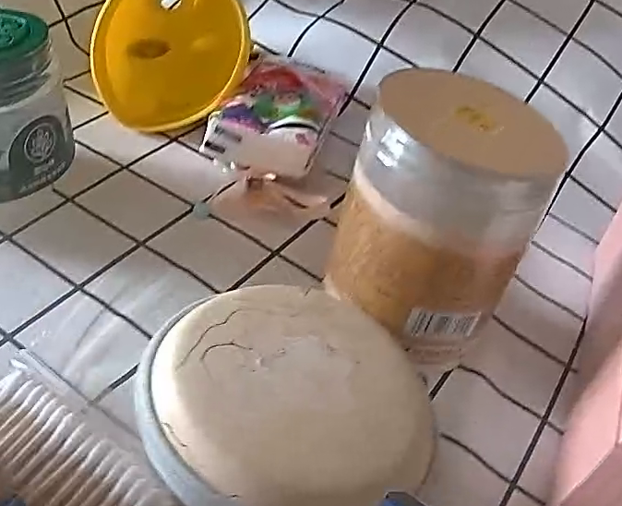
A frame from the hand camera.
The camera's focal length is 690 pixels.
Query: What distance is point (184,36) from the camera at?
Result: 0.377 m.
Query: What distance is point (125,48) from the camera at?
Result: 0.367 m.
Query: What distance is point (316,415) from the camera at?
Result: 0.196 m.
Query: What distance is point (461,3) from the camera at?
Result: 0.411 m.
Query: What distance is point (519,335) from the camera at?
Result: 0.308 m.
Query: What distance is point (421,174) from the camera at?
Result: 0.224 m.
